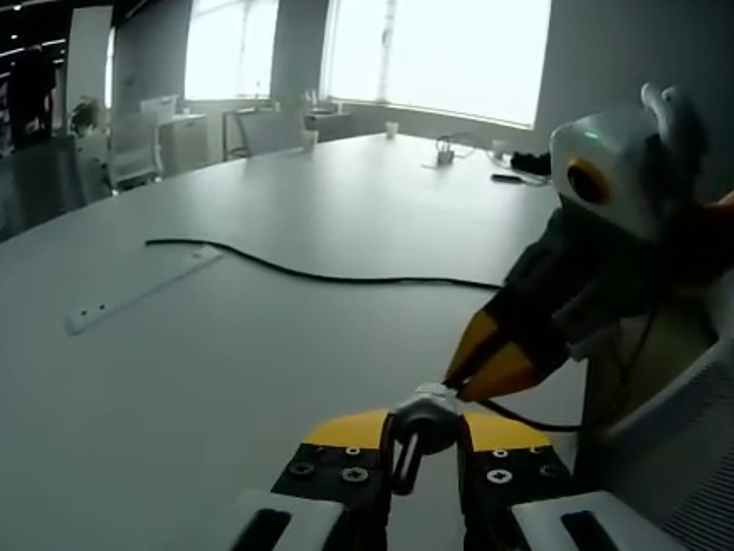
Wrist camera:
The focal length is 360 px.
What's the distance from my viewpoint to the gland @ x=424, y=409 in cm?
11.4 centimeters
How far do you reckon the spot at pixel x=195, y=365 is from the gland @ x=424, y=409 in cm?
33.1 centimeters
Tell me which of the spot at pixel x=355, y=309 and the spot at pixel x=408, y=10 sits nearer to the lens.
the spot at pixel x=355, y=309
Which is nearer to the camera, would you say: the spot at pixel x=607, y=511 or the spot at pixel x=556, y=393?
the spot at pixel x=607, y=511
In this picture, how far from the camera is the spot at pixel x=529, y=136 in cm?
209.3 centimeters
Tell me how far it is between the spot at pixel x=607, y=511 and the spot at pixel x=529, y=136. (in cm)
250.0 centimeters
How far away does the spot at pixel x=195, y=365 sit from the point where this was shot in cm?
36.1 centimeters
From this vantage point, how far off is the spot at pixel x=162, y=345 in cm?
37.9 centimeters
